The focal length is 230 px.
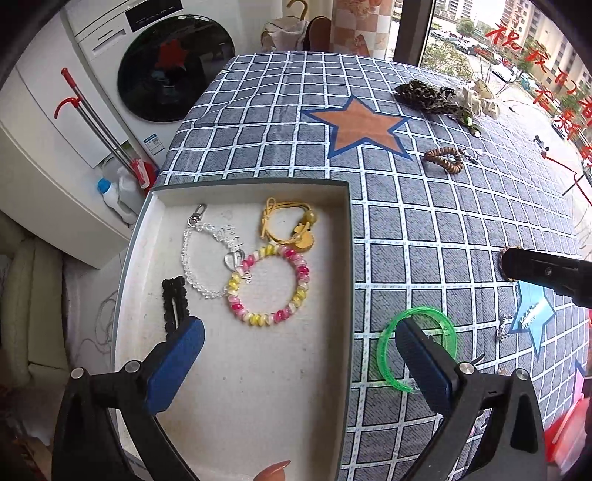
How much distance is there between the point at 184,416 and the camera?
15.4 centimetres

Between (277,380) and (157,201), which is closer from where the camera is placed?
(277,380)

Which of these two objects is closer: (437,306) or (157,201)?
(437,306)

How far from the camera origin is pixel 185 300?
0.190m

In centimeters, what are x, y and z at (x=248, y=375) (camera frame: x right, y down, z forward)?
(-4.2, 10.3, 16.9)

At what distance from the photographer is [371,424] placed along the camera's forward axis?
15.0 cm

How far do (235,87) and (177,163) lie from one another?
21.2cm

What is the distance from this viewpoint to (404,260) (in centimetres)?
20.2

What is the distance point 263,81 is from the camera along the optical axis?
0.334m

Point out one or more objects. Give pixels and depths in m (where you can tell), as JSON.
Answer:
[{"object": "grey-green box", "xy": [350, 259], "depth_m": 0.168}, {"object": "washing machine", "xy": [166, 69]}, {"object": "yellow cord tie", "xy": [293, 225]}, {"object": "black hair clip", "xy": [172, 302], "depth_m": 0.187}, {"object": "pink-yellow bracelet", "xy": [269, 284]}, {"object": "clear bead chain", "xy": [200, 255]}]

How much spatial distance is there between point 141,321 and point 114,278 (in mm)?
941

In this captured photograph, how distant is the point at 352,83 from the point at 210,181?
1.055 ft

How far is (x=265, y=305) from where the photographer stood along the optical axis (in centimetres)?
18.9

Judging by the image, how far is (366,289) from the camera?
194mm

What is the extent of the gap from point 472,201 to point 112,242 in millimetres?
1214

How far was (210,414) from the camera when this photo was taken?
0.156 metres

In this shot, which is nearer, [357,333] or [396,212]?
[357,333]

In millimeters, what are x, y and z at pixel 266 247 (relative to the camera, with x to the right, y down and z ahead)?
(-28, -5, 202)
